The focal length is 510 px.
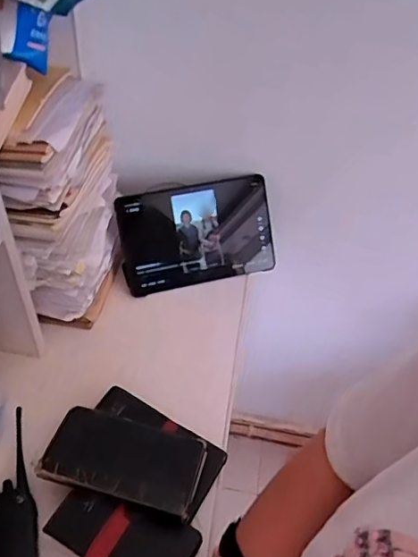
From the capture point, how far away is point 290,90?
62.8 centimetres

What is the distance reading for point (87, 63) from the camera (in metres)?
0.774

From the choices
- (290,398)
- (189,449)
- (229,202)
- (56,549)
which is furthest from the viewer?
(290,398)

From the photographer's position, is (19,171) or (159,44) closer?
(19,171)

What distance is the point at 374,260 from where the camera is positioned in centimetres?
96.9

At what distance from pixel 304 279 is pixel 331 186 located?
261 mm

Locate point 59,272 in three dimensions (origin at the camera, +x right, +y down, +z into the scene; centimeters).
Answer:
(-20.1, -0.8, 67.7)

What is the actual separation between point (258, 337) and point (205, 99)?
59.8 centimetres

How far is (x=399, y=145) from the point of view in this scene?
2.369 ft

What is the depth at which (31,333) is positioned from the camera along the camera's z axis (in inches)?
26.73

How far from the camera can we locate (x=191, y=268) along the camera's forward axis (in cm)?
81.0

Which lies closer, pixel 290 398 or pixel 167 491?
pixel 167 491

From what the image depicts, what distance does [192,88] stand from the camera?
71.2 centimetres

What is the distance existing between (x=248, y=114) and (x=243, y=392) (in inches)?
29.88

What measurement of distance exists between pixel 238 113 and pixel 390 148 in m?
0.217

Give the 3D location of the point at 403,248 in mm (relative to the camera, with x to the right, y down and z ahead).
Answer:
(347, -52, 934)

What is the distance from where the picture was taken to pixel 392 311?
3.505ft

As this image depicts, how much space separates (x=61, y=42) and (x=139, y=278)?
0.342 meters

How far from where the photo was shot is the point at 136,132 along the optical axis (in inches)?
34.11

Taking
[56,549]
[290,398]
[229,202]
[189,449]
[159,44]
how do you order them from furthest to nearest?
[290,398] → [229,202] → [159,44] → [189,449] → [56,549]

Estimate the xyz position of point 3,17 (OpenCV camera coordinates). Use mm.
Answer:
(-224, -283, 553)

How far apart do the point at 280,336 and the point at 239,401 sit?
0.824 ft

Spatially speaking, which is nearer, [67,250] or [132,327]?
[67,250]
